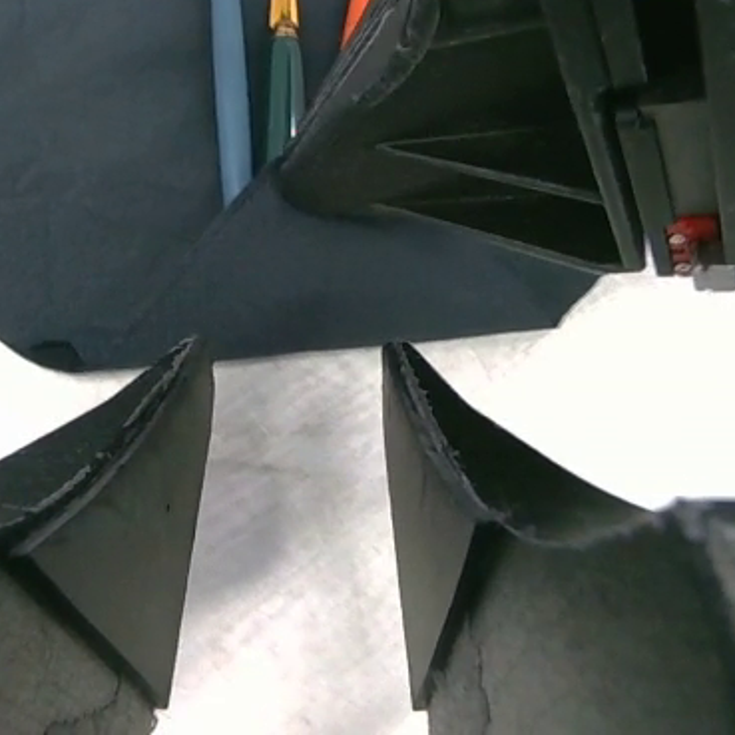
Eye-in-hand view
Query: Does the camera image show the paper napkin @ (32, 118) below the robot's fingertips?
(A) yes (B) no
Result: (B) no
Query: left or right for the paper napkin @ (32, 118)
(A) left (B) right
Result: (A) left
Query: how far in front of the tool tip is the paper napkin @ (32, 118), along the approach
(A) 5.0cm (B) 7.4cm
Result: (B) 7.4cm
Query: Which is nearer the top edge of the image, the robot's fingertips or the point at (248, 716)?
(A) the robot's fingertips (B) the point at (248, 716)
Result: (A) the robot's fingertips
